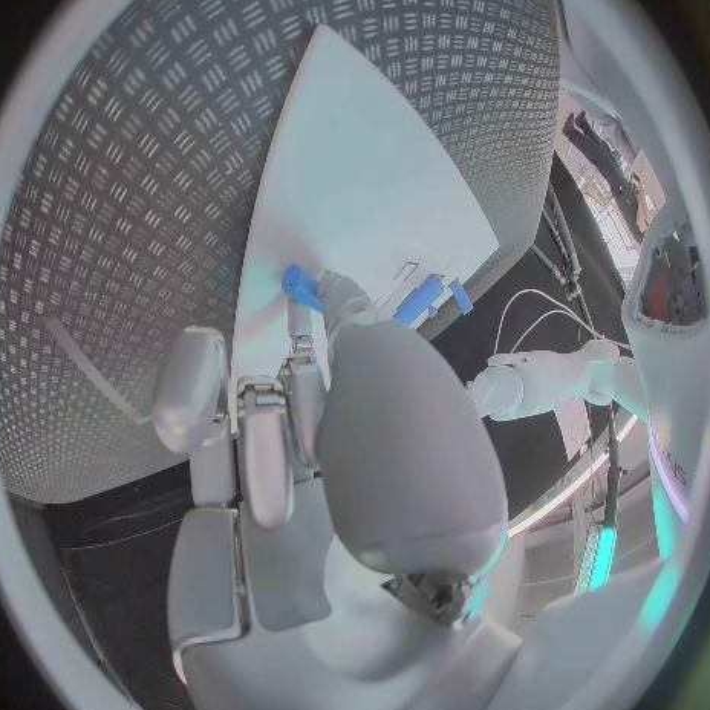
- Camera-wise, the spot at column 293, row 176 or the spot at column 429, row 241, which is closer?
- the spot at column 293, row 176
- How far would I have to move to get from the board at column 369, row 156 to the spot at column 429, row 241 in a straight line?
- 10.6cm
- How far does the spot at column 167, row 458 sit from the spot at column 227, row 251?
- 32.7cm
- Between the spot at column 280, row 271 and the spot at column 250, row 150, how far is it?
- 5.8cm
- What distance is the board at column 369, row 156 from the camera at?
- 7.8cm
- how far the spot at column 390, row 260 from the spot at column 293, row 176
- 10.5cm
- Tell me which of the spot at column 390, row 260 and the spot at column 250, row 150 is more distant from the lens.
- the spot at column 390, row 260
- Figure out the depth difference between the spot at column 167, row 458 and the closer spot at column 227, row 251
- 14.9cm
